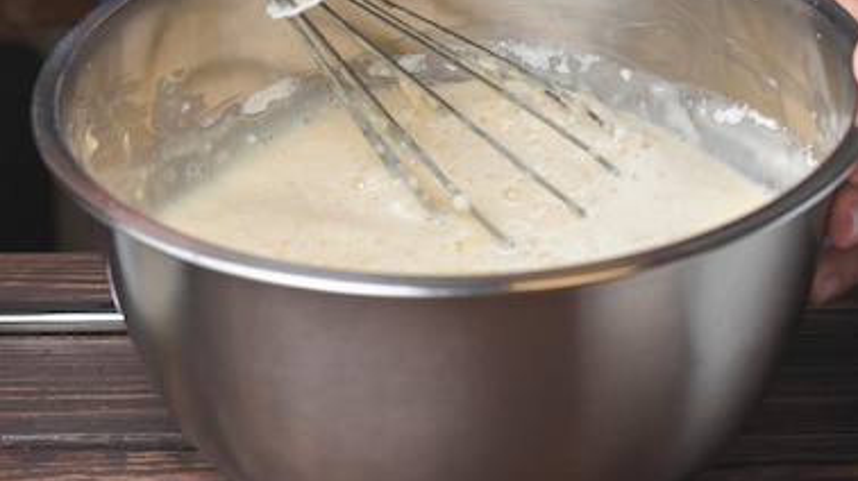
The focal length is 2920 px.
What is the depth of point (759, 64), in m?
0.956
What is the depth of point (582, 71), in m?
1.014
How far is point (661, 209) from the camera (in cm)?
92.1
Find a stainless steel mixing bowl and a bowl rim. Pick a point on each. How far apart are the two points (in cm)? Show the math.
Stainless steel mixing bowl: at (464, 350), depth ~ 77.5 cm
Bowl rim: at (448, 284), depth ~ 75.8 cm
Gap in the image plane ~ 1.9 cm
Depth gap = 77.5 - 75.8 = 1.7 cm
Total distance = sqrt(gap in the image plane**2 + depth gap**2) = sqrt(1.9**2 + 1.7**2) = 2.5 cm
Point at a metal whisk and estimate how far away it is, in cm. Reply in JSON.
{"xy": [357, 82], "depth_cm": 94.2}
